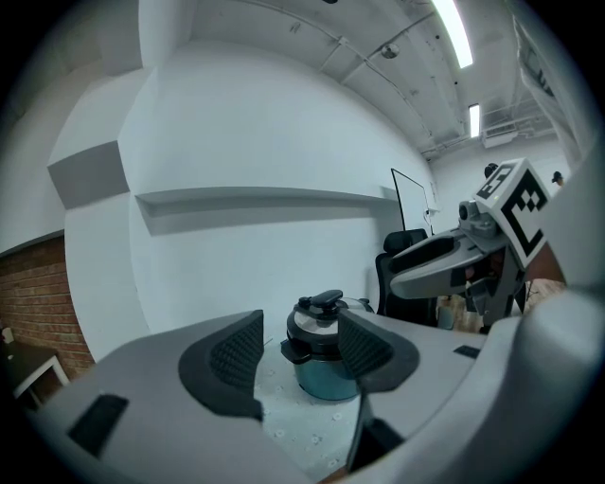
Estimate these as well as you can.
- What's the distance from my viewpoint to the surface at (x=309, y=284), in millimeters?
- 887 millimetres
- Say whether the surface at (x=348, y=354) sits closer to the lens than the surface at (x=379, y=201) does. (yes/no)
- yes
- For the surface at (x=201, y=225) and the surface at (x=371, y=202), which is farther from the camera?
- the surface at (x=371, y=202)
- Is the surface at (x=391, y=242) out past 400 millimetres from the camera? (yes/no)
- yes
- Determine the distance from the surface at (x=201, y=225) to the surface at (x=371, y=202). Use millimeters.
- 1438 millimetres
- Tell me the distance from the viewpoint to the surface at (x=420, y=238). Use millimeters.
- 830 millimetres
- Can you estimate how far the surface at (x=348, y=354) is from the surface at (x=420, y=238), in millimeters?
- 1097 millimetres
- The surface at (x=379, y=201) is how far from the surface at (x=309, y=284), in millimeters?
- 1062 millimetres
